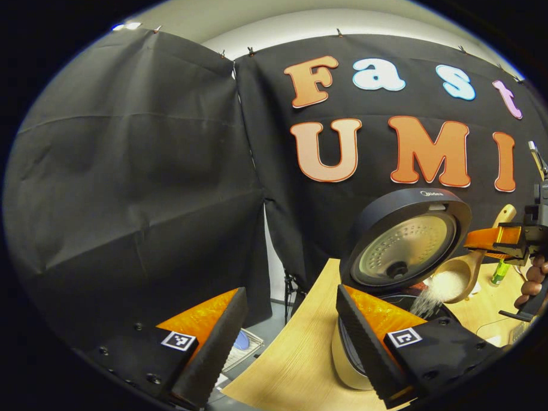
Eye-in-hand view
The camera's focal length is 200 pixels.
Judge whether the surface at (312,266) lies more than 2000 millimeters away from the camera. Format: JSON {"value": false}
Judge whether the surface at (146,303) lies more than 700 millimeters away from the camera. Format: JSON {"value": false}
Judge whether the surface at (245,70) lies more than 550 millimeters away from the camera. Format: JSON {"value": true}
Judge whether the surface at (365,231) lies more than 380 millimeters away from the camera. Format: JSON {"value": false}
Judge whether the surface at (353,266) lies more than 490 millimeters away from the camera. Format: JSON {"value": false}
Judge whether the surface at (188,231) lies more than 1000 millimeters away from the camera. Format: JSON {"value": false}
